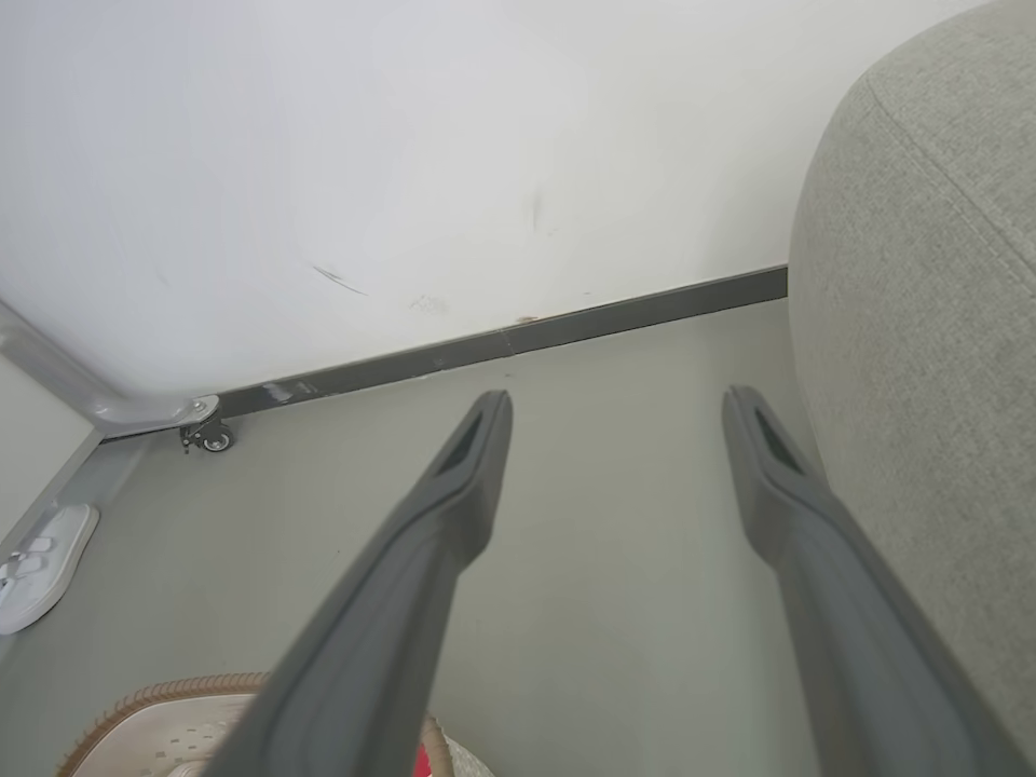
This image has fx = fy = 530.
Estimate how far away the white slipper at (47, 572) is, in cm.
66.5
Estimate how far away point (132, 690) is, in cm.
52.7
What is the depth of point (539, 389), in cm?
65.7
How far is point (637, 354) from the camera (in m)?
0.649
